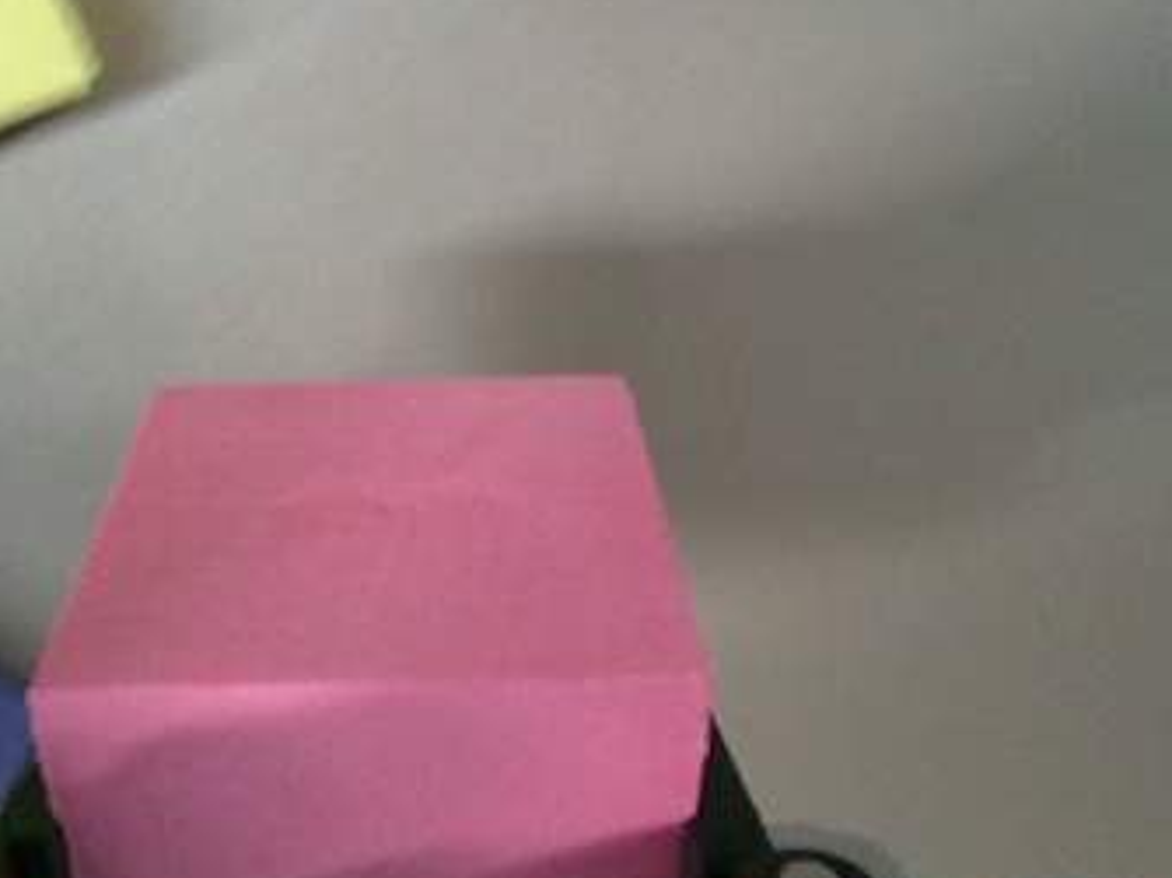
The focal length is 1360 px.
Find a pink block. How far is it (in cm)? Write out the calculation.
Pixel: (376, 694)
Endpoints: (36, 738), (704, 738)
Size in the image = 704 − 36 = 668 px
Real size ≈ 5.8 cm
Distance from the camera = focal length × real size / size in the image = 1360 × 5.8 / 668 = 11.8 cm
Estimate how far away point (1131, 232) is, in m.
0.240
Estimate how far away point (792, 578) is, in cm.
26.1
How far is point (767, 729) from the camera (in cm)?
26.9
